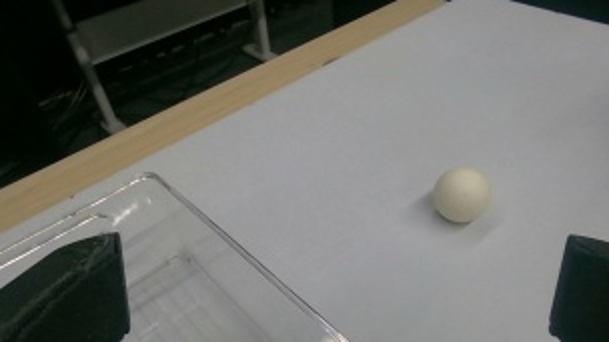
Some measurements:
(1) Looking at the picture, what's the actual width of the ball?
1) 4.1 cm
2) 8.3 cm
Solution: 1)
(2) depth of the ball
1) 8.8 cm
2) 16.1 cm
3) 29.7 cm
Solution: 3)
